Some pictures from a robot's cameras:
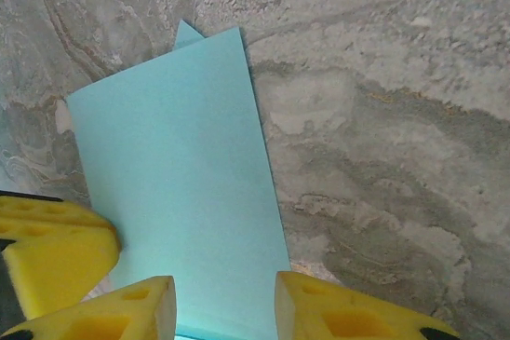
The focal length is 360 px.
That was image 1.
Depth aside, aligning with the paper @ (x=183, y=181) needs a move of 0.6 inches to the left and 0.3 inches up.
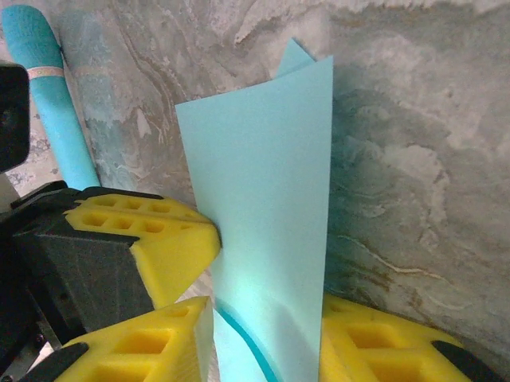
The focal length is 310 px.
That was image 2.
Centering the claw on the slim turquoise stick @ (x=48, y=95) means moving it 8.2 inches to the left and 1.1 inches up.
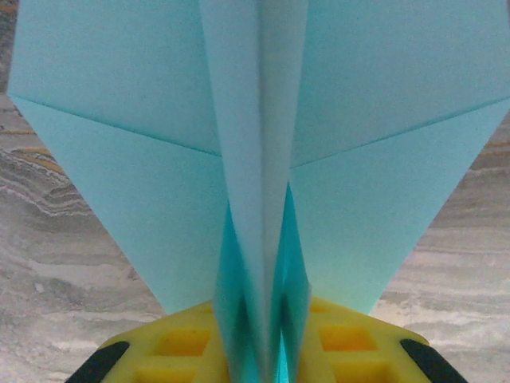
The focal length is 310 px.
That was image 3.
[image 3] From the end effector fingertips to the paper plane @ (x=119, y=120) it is 2.6 inches.
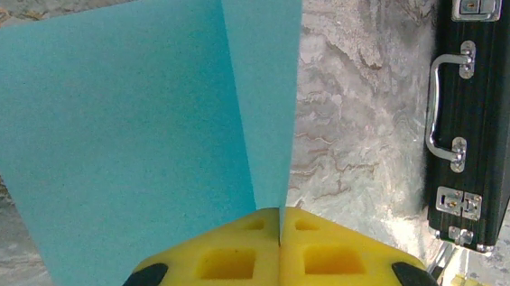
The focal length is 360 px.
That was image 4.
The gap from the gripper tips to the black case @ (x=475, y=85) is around 12.2 inches.
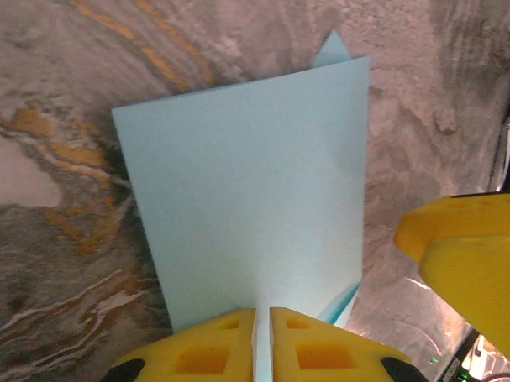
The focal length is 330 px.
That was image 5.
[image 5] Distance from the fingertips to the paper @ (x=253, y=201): 1.4 inches.
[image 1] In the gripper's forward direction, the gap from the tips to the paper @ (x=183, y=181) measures 1.7 inches.
